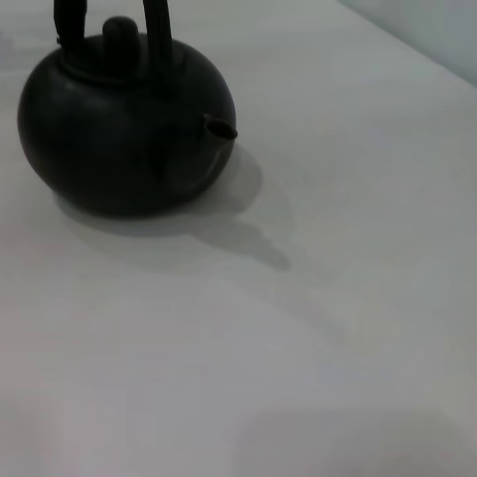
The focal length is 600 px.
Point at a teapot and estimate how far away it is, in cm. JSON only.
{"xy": [124, 130], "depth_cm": 32.0}
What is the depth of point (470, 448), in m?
0.26
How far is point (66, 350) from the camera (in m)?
0.29
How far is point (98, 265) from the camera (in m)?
0.34
